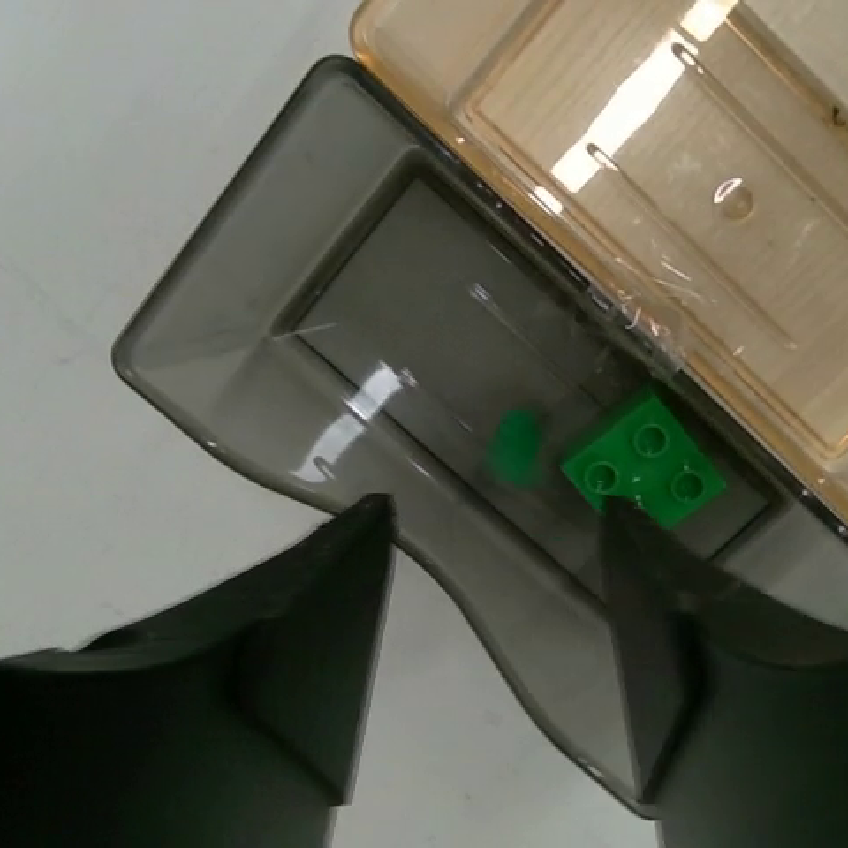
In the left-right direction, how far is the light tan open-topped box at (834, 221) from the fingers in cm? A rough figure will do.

9 centimetres right

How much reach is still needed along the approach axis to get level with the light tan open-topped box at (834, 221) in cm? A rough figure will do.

~8 centimetres

